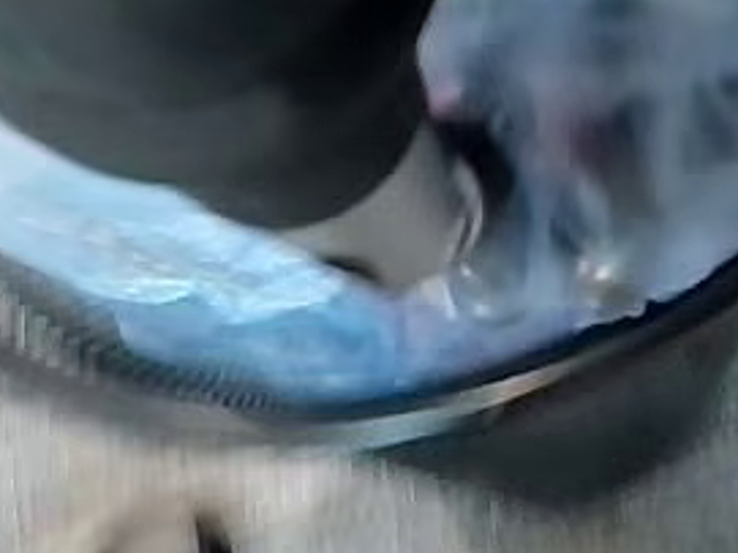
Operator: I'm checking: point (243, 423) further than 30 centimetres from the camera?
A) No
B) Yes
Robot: A) No
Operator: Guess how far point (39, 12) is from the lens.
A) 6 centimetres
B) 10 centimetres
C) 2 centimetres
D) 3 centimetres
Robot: A) 6 centimetres
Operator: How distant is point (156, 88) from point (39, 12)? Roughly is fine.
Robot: 1 centimetre
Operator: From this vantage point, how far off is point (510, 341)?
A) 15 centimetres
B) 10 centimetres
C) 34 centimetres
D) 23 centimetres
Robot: A) 15 centimetres
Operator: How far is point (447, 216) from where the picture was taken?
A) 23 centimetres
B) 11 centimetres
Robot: B) 11 centimetres
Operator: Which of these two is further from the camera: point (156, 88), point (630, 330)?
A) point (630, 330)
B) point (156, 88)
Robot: A) point (630, 330)
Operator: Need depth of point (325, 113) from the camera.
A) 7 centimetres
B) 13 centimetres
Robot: A) 7 centimetres
